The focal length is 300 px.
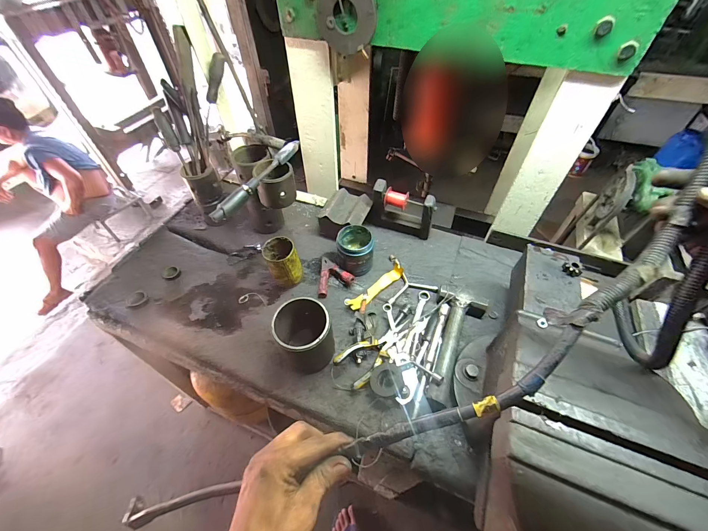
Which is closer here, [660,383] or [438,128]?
[660,383]

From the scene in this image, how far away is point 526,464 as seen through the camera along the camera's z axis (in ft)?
0.974

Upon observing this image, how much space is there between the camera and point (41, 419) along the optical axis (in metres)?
1.320

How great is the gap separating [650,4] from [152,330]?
45.95 inches

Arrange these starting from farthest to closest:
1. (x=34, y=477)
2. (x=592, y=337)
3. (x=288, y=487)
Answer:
(x=34, y=477)
(x=592, y=337)
(x=288, y=487)

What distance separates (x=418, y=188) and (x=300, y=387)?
133.2cm

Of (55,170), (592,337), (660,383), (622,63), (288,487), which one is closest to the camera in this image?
(288,487)

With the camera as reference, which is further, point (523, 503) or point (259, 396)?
point (259, 396)

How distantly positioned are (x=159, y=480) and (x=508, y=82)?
212.0cm

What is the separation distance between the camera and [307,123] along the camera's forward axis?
0.943m

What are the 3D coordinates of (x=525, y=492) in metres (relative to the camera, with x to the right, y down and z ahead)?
(0.169, 0.224, 0.295)

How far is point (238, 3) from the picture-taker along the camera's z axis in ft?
5.580

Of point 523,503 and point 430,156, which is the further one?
point 430,156

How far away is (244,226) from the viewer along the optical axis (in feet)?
3.001

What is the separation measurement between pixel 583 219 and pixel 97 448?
6.962ft

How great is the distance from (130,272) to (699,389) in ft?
4.285

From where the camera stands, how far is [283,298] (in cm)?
74.7

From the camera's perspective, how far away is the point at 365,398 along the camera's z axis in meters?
0.594

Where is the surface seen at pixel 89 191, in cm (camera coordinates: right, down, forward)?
(-190.5, -53.6, 215.1)

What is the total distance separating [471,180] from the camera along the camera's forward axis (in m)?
1.571

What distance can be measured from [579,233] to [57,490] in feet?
7.230

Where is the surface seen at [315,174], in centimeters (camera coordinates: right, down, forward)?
(-14.1, -33.1, 108.2)

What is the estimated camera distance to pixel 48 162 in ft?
6.298
